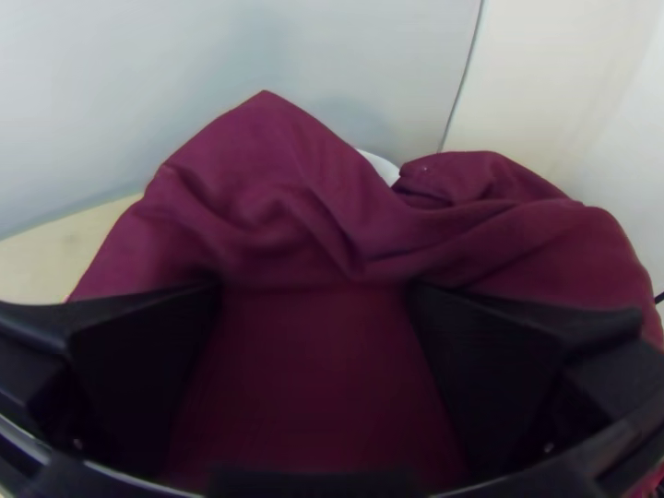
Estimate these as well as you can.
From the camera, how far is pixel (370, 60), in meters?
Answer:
Its depth is about 0.354 meters.
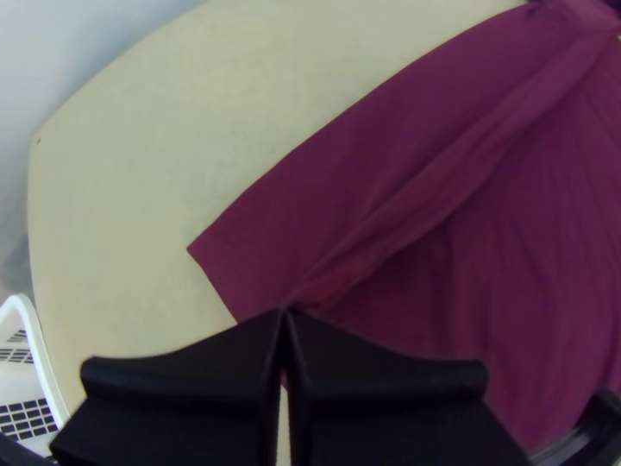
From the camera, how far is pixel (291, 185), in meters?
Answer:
Its depth is about 0.196 meters.
